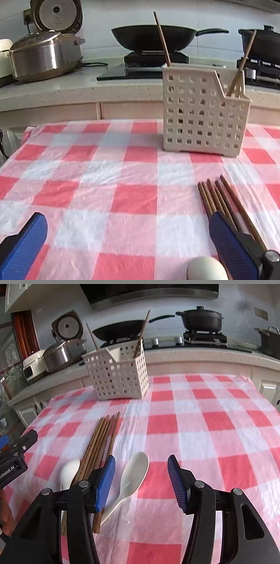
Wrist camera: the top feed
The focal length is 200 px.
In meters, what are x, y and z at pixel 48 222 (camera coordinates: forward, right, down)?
(0.216, -0.111, 0.098)

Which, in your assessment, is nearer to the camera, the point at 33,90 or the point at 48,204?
the point at 48,204

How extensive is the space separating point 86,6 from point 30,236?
1.103 metres

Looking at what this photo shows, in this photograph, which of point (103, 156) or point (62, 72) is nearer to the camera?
point (103, 156)

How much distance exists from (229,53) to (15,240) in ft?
3.725

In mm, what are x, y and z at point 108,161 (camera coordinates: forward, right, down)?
(341, -53, 35)

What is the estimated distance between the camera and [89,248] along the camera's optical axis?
18.6 cm

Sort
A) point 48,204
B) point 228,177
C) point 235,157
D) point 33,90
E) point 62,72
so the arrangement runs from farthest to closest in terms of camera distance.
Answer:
point 62,72, point 33,90, point 235,157, point 228,177, point 48,204

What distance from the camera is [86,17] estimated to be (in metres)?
0.898

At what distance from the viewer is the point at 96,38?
0.951 meters

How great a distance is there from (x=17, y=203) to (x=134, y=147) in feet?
0.744

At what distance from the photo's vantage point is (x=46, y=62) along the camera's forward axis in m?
0.656

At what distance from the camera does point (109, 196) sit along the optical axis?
10.28 inches

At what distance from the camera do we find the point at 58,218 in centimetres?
22.3

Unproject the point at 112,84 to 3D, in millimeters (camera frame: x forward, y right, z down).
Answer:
(470, -64, -131)

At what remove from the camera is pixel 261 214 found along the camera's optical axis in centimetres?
21.6

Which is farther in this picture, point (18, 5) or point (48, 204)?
point (18, 5)

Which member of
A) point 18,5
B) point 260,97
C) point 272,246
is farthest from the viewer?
point 18,5

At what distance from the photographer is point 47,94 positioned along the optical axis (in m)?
0.475

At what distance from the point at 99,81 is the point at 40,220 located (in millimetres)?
467

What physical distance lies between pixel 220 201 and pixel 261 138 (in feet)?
0.858

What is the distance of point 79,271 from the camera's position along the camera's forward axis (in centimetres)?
15.9

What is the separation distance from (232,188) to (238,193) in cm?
1.1
